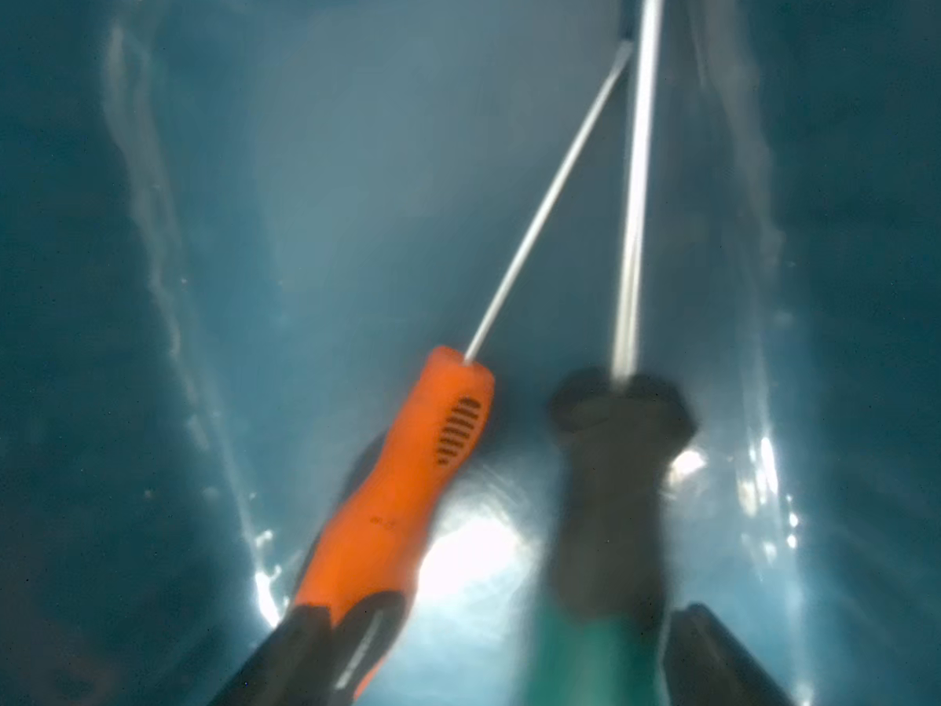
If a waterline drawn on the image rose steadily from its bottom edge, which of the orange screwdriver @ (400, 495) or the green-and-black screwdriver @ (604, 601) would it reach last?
the orange screwdriver
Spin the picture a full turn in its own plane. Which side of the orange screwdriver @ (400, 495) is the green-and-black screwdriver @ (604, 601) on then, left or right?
right
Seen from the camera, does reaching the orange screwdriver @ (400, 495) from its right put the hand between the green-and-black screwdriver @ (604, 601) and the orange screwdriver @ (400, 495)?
yes
